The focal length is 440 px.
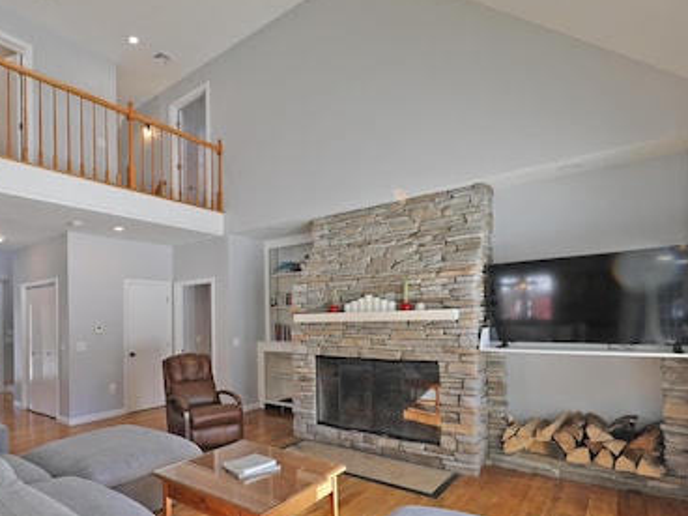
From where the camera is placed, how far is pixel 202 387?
4.37 meters

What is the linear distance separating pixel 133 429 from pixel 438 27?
4374 millimetres

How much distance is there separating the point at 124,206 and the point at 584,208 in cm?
427

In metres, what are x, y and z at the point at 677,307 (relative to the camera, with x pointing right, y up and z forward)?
(2.14, -0.37, 3.31)

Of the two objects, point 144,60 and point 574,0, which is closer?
point 574,0

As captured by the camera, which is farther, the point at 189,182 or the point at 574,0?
the point at 189,182

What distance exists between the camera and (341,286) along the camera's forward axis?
4.76m

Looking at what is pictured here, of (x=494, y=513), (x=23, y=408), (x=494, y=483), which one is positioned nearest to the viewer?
(x=494, y=513)

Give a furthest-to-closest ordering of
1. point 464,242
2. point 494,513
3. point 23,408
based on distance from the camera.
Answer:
point 23,408
point 464,242
point 494,513

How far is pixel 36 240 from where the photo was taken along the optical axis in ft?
17.9

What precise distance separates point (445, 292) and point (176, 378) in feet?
9.05

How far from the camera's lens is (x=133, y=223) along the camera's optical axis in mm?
4808

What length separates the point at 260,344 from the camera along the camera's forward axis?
598 cm

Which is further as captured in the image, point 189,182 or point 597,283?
point 189,182

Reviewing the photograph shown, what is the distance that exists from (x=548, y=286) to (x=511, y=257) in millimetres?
571

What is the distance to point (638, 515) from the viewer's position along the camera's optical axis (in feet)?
10.0

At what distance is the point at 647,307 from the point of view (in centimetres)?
339

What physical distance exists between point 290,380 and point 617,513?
3952 millimetres

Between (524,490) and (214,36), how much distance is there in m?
6.06

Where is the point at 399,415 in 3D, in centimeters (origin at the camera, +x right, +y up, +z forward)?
(49, -155, 425)

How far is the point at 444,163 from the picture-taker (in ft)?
14.3

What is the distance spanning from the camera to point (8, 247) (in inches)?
235

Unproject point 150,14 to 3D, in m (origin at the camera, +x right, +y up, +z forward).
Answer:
(-2.38, 2.88, 5.38)
